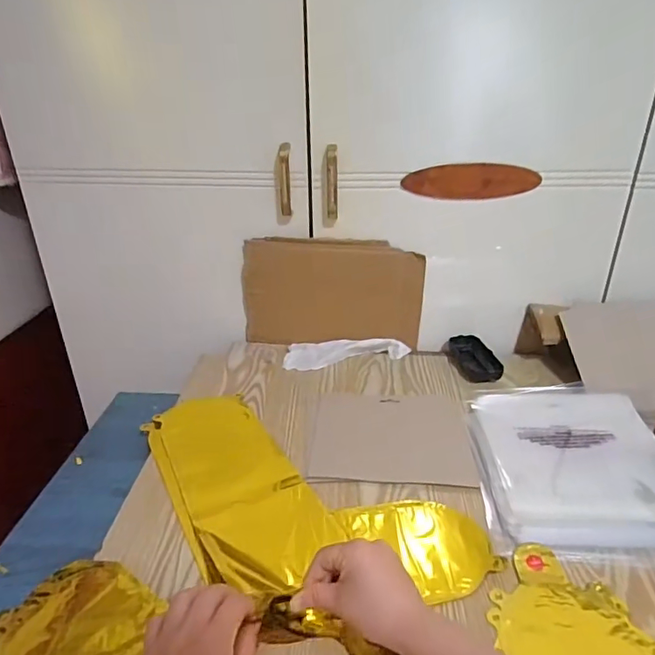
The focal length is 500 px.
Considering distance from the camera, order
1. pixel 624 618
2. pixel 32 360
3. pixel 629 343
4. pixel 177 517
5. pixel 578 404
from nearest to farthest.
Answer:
1. pixel 624 618
2. pixel 177 517
3. pixel 578 404
4. pixel 629 343
5. pixel 32 360

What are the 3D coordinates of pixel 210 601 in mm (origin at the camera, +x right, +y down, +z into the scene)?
(-87, 205, 377)

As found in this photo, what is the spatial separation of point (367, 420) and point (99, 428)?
362 millimetres

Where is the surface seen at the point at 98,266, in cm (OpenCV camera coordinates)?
(-42.3, -11.2, 92.6)

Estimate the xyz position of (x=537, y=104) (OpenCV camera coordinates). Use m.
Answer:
(0.295, -0.314, 0.706)

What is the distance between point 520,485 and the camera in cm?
57.7

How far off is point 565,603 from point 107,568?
41.2 centimetres

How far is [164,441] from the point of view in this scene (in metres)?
0.625

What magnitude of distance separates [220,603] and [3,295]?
0.809m

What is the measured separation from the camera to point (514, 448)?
611 mm

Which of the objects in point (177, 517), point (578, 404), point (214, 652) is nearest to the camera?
point (214, 652)

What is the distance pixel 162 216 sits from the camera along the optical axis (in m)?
0.929

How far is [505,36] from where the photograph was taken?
0.677 m

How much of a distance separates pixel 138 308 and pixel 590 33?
2.791 ft

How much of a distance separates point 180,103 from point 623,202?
0.725 m

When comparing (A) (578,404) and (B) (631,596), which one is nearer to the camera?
(B) (631,596)

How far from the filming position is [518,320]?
32.45 inches

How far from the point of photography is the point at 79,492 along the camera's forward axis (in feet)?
1.943

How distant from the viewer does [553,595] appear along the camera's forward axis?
17.57 inches

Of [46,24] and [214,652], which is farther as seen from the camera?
[46,24]

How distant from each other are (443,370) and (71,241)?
680 millimetres

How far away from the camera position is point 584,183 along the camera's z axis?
73.7 cm

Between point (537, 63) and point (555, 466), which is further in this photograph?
point (537, 63)
